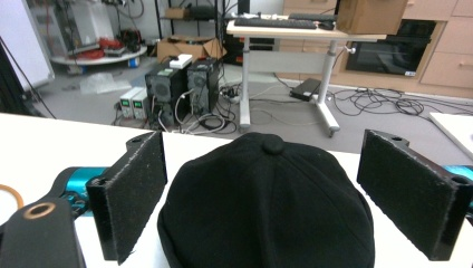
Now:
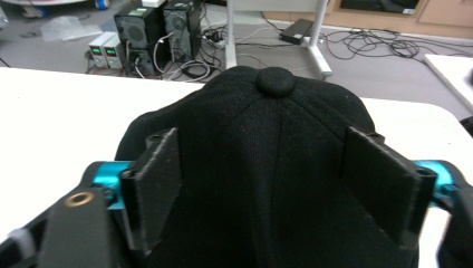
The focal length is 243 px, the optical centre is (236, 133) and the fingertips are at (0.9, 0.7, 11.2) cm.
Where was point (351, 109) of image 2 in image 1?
[322, 163]
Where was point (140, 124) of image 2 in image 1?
[188, 167]
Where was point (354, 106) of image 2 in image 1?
[324, 160]
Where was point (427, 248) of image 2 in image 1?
out of view
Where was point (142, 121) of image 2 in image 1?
[190, 165]
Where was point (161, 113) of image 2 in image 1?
[202, 161]
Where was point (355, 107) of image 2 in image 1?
[325, 161]
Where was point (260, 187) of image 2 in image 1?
[263, 205]
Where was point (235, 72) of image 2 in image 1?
[250, 137]
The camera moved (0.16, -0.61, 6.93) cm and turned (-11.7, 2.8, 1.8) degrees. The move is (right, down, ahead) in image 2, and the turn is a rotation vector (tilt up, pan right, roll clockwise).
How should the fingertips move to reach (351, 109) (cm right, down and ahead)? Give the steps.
Match in image 1: (322, 163)
Lens distortion: small
With the camera's turn undone = (322, 163) rotated by (11.7, -2.8, -1.8) degrees = (309, 111)
Disparity in x = 309 − 351 = -42 px
Pixels from centre = 309 − 236 = 73 px
Depth = (focal length × move right − pixels from centre × move ahead) ÷ disparity = (243 × 0.16 − 73 × 6.93) ÷ (-42) = (38.88 − 505.89) ÷ (-42) = -467.01 ÷ (-42) = 11.1 cm
Right of the camera = (x − centre x) × depth ÷ focal length = (351 − 236) × 11.1 ÷ 243 = 5.3 cm
Down from the camera = (y − centre y) × depth ÷ focal length = (109 − 133) × 11.1 ÷ 243 = -1.1 cm
From the fingertips = (right, down, depth) − fingertips = (5.3, -1.1, 11.1) − (0.9, 0.7, 11.2) = (4.4, -1.8, -0.1) cm
Would the fingertips close on that exact spot? maybe
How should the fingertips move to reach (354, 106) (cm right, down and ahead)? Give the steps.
Match in image 1: (324, 160)
Lens distortion: small
With the camera's turn undone = (324, 160) rotated by (11.7, -2.8, -1.8) degrees = (311, 108)
Disparity in x = 311 − 354 = -43 px
Pixels from centre = 311 − 236 = 75 px
Depth = (focal length × move right − pixels from centre × move ahead) ÷ disparity = (243 × 0.16 − 75 × 6.93) ÷ (-43) = (38.88 − 519.75) ÷ (-43) = -480.87 ÷ (-43) = 11.2 cm
Right of the camera = (x − centre x) × depth ÷ focal length = (354 − 236) × 11.2 ÷ 243 = 5.4 cm
Down from the camera = (y − centre y) × depth ÷ focal length = (106 − 133) × 11.2 ÷ 243 = -1.2 cm
From the fingertips = (right, down, depth) − fingertips = (5.4, -1.2, 11.2) − (0.9, 0.7, 11.2) = (4.5, -1.9, 0.0) cm
Would the fingertips close on that exact spot? no
